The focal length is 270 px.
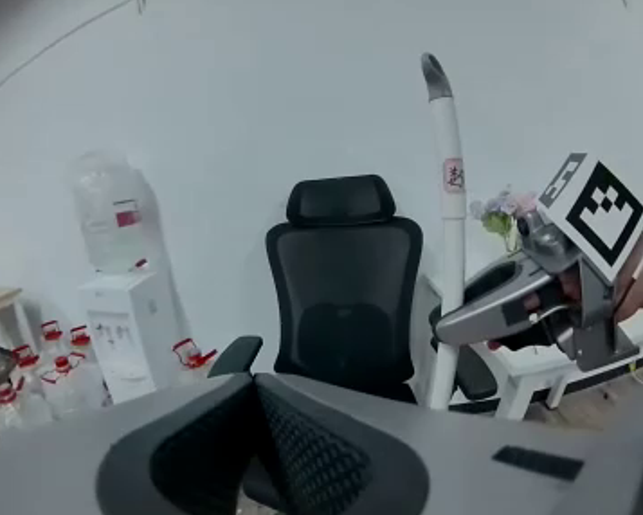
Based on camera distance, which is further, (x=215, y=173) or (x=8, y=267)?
(x=8, y=267)

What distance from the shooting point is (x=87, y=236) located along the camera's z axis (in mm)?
804

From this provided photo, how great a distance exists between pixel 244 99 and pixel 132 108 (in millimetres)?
533

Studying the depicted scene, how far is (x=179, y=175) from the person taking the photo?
3.257 feet

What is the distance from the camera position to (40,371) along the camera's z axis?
769mm

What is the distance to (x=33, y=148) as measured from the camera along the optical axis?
0.918 metres

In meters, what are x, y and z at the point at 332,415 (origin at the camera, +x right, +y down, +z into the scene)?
(0.005, 0.049, 0.080)

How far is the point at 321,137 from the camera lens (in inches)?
37.90

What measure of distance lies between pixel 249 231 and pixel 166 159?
18.92 inches

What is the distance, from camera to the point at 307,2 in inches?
31.98

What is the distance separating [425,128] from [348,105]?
11.71 inches

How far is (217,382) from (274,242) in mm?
890

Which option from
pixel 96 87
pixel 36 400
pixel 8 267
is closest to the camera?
pixel 36 400

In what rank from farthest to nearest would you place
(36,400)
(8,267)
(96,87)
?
1. (8,267)
2. (96,87)
3. (36,400)

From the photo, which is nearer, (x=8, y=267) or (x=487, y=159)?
(x=487, y=159)

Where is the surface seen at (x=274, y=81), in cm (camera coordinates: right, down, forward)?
(-15.0, -66.5, 90.1)

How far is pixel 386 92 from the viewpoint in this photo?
0.917m

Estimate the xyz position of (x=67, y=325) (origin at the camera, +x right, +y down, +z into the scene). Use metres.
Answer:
(-1.566, 0.468, 1.222)

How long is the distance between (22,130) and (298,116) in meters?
1.654

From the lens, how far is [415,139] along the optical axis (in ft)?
3.160

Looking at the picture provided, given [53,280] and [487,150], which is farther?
[53,280]

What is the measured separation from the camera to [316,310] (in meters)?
0.956
